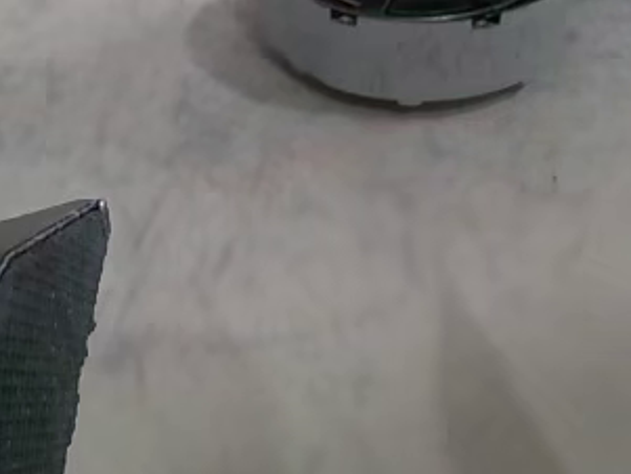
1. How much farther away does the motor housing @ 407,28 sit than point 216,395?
4.2 cm
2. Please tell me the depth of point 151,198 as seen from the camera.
18.9 cm
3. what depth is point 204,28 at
24.3 cm
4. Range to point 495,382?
15.2 cm
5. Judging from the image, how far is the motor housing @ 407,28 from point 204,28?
7.6 cm
